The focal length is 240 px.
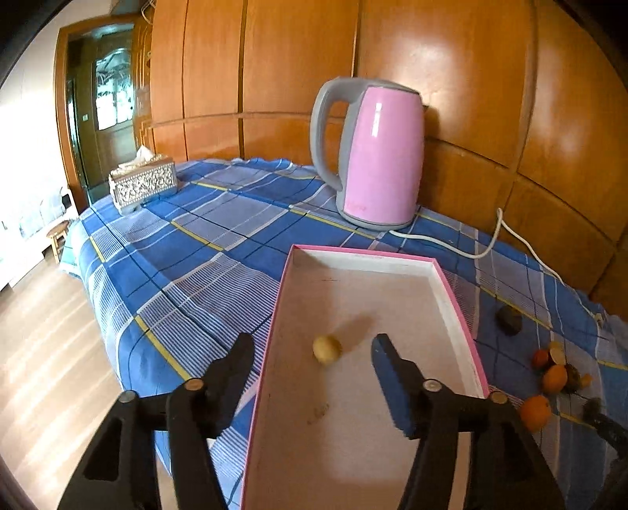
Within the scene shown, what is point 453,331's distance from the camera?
222mm

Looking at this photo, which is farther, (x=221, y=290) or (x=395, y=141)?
(x=395, y=141)

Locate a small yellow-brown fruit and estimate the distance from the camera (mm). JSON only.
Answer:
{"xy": [326, 348], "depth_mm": 202}

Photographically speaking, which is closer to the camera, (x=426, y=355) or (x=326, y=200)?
(x=426, y=355)

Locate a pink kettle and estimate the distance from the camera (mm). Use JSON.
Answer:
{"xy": [376, 157], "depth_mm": 323}

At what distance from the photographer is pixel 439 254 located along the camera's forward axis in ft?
1.147

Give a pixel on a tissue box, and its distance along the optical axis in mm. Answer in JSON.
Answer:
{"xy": [143, 182], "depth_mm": 433}

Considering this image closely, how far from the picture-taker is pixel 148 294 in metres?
0.257

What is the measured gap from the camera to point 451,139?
39.0 cm

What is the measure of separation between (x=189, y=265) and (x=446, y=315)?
1.104 feet

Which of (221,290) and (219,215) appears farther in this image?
(219,215)

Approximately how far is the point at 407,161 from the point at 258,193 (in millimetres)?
316

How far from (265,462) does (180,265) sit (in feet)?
0.897

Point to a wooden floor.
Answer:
(47,352)

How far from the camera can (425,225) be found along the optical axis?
1.378 ft

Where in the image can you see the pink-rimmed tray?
[455, 298]

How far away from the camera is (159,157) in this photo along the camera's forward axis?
46.1 cm

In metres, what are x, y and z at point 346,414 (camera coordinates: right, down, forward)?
(0.028, 0.113, 0.170)

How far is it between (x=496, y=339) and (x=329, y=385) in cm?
22.1

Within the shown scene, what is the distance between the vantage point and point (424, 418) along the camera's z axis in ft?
0.197

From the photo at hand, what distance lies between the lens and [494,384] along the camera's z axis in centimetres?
18.4

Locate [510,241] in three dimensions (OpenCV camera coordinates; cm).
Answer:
(44.9, -7.3, 40.7)
